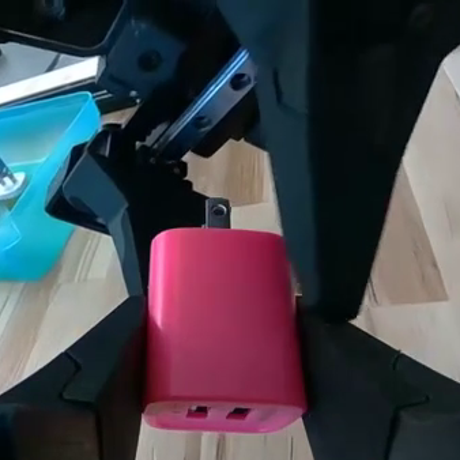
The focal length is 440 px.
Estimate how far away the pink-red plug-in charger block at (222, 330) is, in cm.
9.0
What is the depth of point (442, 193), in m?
0.282
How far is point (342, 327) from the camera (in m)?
0.086
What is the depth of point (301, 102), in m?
0.081
